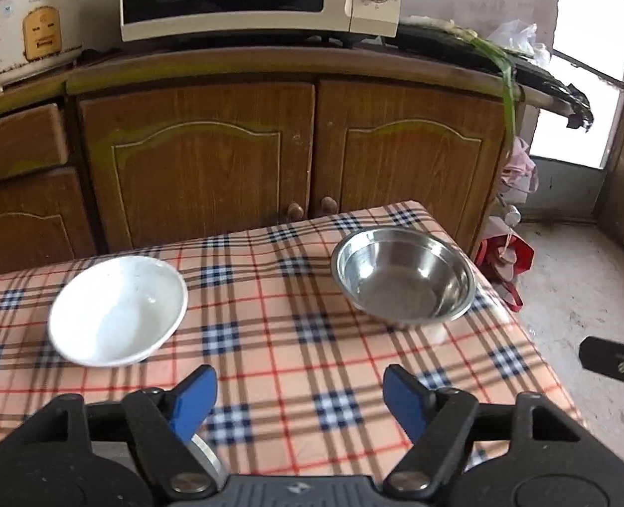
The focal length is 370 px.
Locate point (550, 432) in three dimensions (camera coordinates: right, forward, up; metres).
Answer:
(0.061, 0.072, -0.044)

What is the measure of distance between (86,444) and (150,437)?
0.015m

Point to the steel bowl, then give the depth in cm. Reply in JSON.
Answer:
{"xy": [403, 272], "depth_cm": 46.9}

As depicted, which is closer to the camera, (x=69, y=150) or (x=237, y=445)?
(x=237, y=445)

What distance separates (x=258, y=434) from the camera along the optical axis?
0.979 feet

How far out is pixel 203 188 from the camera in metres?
0.595

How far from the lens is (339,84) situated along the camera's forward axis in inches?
21.25

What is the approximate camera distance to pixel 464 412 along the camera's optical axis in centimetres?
8.2

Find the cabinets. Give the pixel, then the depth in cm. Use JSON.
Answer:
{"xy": [203, 160], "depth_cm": 56.9}

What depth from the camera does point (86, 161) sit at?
530mm

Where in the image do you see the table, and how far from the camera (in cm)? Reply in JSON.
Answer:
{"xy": [283, 345], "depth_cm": 37.9}

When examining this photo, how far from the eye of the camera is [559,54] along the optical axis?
1201mm

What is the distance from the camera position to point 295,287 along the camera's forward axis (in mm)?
449

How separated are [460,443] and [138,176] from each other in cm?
60.6

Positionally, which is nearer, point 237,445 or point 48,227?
point 237,445

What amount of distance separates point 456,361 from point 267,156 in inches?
16.41

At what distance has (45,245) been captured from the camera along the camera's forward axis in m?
0.585

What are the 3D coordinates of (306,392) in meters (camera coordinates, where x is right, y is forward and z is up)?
(-0.005, 0.339, -0.132)

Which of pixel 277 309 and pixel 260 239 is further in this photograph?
pixel 260 239

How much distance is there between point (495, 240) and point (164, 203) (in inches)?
35.78
